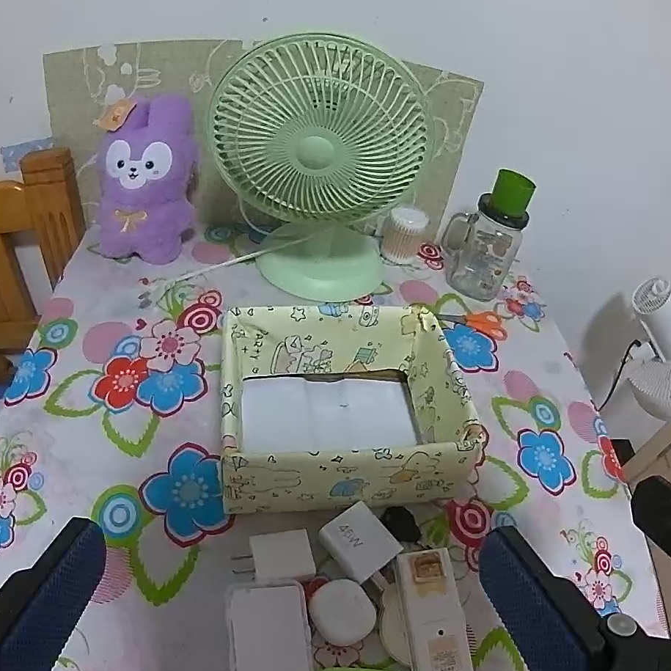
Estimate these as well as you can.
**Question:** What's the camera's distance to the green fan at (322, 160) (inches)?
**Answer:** Close to 14.5 inches.

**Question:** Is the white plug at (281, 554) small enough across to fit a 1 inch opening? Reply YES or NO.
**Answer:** NO.

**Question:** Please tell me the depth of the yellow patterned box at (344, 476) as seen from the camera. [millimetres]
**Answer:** Its depth is about 325 millimetres.

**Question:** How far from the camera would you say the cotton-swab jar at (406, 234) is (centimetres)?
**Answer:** 58.6 centimetres, roughly.

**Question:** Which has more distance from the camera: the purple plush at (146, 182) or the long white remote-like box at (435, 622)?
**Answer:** The purple plush is the more distant one.

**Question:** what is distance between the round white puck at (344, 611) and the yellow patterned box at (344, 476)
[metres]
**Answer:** I'd say 0.105 metres.

